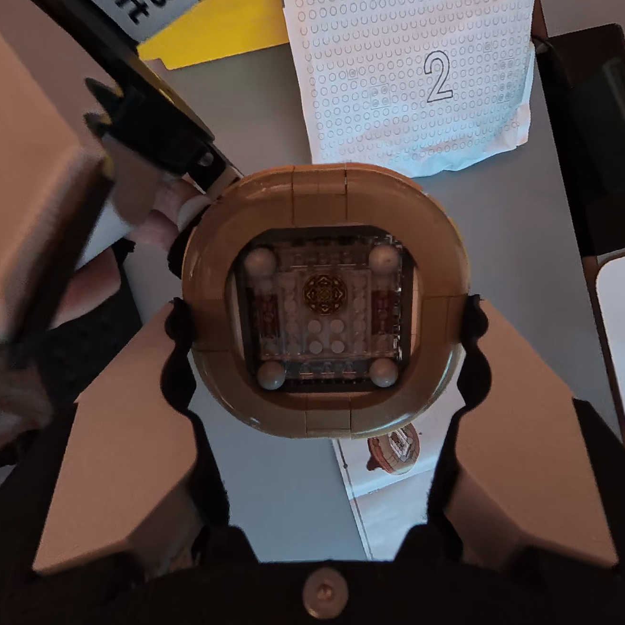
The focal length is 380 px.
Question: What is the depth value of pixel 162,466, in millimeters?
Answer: 72 mm

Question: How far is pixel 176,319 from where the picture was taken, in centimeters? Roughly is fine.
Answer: 12 cm

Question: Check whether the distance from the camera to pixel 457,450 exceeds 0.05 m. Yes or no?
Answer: Yes

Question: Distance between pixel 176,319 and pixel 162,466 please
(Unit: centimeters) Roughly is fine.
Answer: 6 cm

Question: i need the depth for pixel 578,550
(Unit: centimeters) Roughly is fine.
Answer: 5 cm

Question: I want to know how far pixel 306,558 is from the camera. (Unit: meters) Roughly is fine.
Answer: 0.42 m

